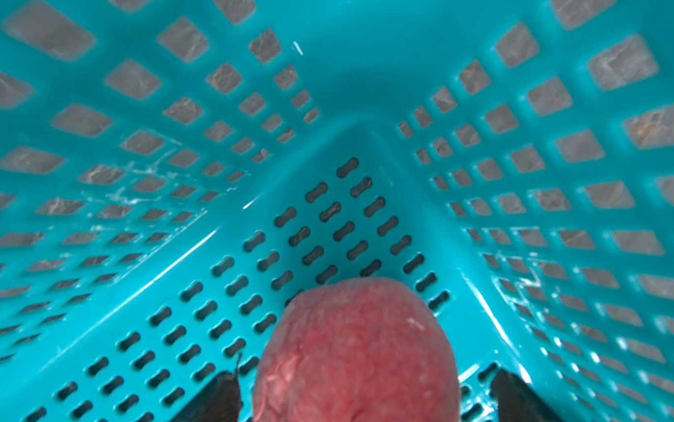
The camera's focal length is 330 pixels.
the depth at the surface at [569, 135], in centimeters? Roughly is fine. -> 6cm
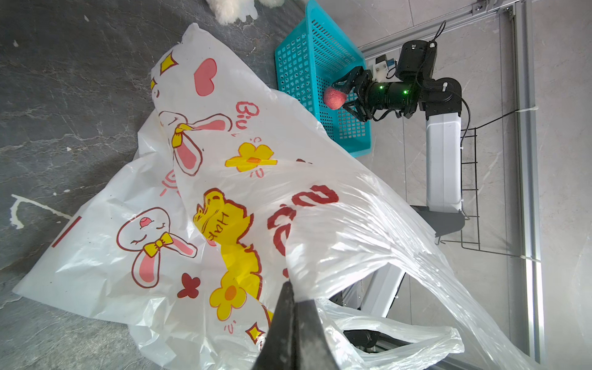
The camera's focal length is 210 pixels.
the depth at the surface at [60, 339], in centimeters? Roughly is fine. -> 18cm
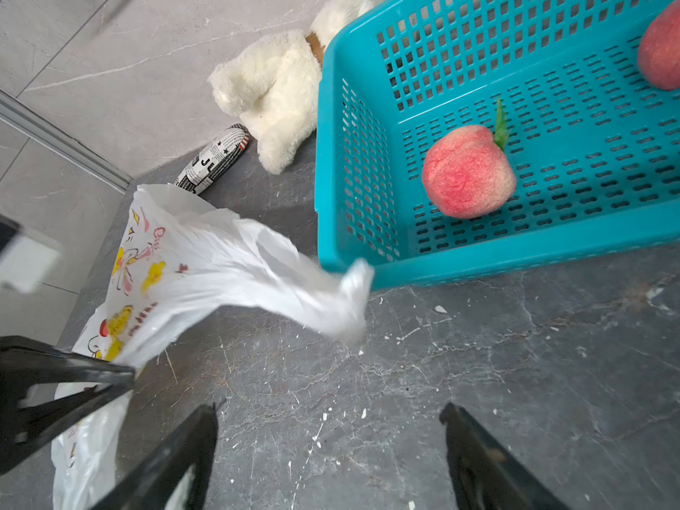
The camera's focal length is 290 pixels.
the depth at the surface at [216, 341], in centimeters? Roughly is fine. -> 34cm
